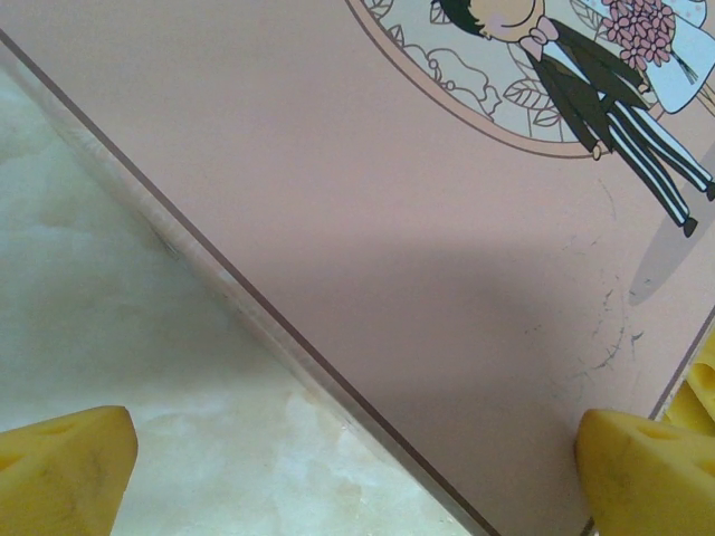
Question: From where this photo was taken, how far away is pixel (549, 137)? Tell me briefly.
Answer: The camera is 105 mm from pixel (549, 137).

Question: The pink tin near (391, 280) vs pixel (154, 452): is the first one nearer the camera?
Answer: Yes.

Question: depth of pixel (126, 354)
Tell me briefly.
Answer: It's 150 mm away.

